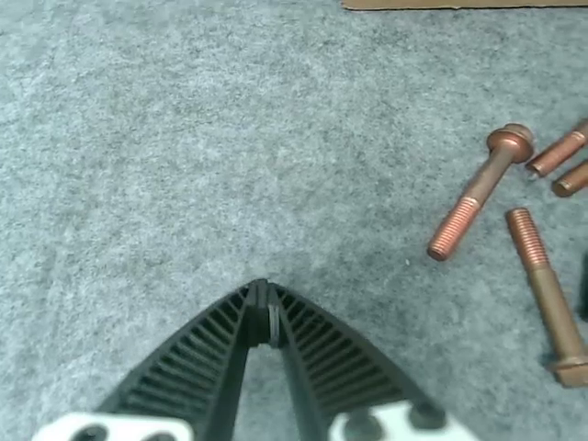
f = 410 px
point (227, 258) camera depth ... 17.8 centimeters
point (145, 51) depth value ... 22.1 centimeters
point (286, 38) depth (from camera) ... 23.0 centimeters
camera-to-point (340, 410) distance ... 8.0 centimeters
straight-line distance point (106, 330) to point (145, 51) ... 14.4 centimeters
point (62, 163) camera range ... 19.2 centimeters
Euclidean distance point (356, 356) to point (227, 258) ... 9.4 centimeters
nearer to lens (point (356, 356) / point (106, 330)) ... point (356, 356)
